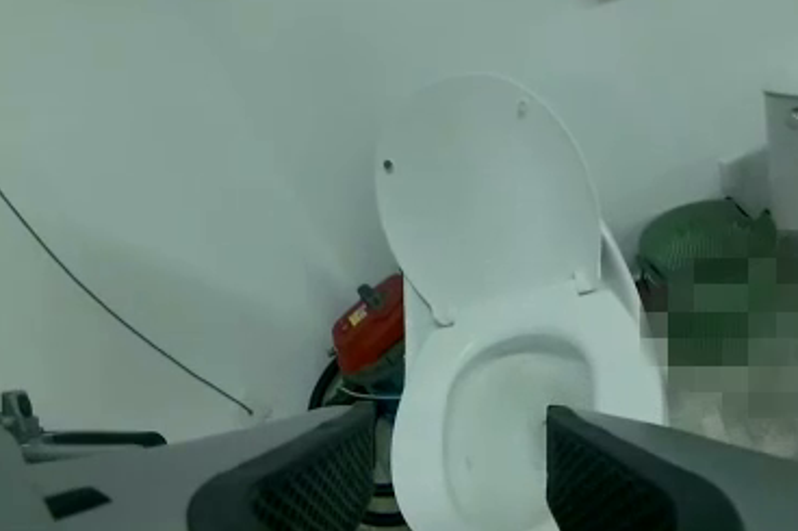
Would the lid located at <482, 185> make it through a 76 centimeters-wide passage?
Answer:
Yes
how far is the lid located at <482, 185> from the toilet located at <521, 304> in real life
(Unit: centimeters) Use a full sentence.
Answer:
As the crow flies, the toilet located at <521, 304> to the lid located at <482, 185> is 21.7 centimeters.
